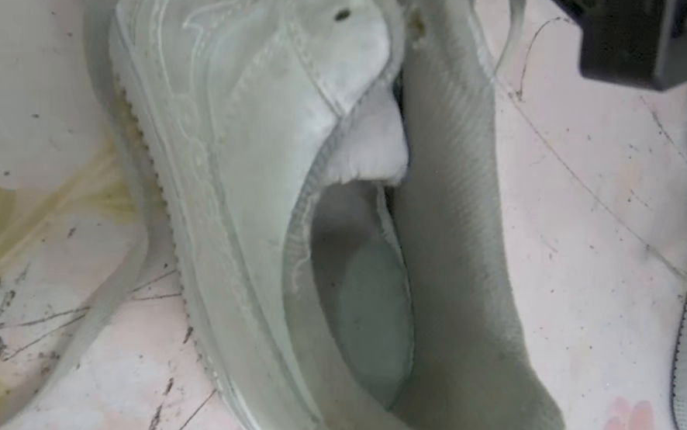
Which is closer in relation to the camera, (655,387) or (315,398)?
(315,398)

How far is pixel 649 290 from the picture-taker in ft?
1.007

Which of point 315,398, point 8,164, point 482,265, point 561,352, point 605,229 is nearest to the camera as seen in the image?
point 315,398

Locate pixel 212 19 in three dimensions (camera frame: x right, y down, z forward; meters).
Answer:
(-0.031, -0.042, 0.124)

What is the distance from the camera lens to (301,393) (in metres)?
0.114

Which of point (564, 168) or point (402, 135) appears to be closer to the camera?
point (402, 135)

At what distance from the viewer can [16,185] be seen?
17.1 cm

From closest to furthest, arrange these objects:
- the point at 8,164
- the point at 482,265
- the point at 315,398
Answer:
the point at 315,398 < the point at 482,265 < the point at 8,164

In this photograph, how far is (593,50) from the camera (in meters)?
0.160

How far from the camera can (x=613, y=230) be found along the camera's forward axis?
0.298 meters

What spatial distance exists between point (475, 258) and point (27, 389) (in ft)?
0.483

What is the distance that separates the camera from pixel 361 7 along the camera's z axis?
0.372 feet

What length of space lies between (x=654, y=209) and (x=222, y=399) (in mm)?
270

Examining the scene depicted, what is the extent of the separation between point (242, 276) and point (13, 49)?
0.118 meters

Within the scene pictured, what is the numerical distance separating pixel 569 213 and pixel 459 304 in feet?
0.543

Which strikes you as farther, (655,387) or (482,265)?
(655,387)

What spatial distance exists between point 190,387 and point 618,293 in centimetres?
23.7

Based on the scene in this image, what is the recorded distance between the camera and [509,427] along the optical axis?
12.0 centimetres

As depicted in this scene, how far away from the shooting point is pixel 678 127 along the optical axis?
33.1 cm

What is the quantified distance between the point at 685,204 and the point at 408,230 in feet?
0.832

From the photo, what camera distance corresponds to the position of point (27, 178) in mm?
172

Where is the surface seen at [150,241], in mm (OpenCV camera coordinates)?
(-70, 9, 187)

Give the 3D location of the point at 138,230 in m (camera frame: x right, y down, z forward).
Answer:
(-0.074, 0.006, 0.186)
